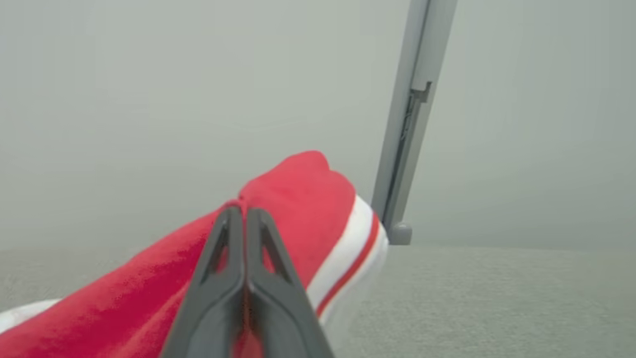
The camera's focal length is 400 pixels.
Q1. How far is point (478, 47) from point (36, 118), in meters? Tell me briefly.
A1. From point (478, 47) to point (36, 118) it is 0.738 m.

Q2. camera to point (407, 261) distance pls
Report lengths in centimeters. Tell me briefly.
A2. Measured from the camera, point (407, 261) is 44.8 cm away.

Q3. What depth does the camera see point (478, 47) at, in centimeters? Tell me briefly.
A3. Point (478, 47) appears at a camera distance of 69.4 cm.

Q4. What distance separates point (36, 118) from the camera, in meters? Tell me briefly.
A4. The z-distance from the camera to point (36, 118) is 0.622 m.

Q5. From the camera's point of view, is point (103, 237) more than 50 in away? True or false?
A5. False.

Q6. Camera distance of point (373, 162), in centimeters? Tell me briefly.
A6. Measured from the camera, point (373, 162) is 76.6 cm away.

